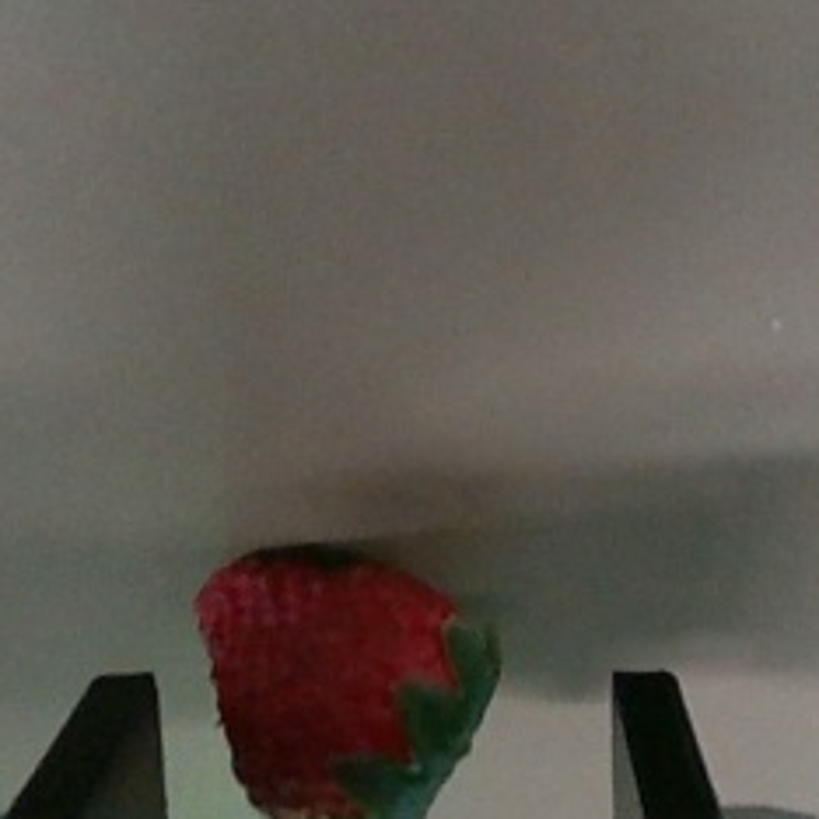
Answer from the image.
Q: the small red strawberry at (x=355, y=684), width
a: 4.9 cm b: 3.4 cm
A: b
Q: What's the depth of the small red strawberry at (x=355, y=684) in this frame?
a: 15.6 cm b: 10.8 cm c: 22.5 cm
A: a
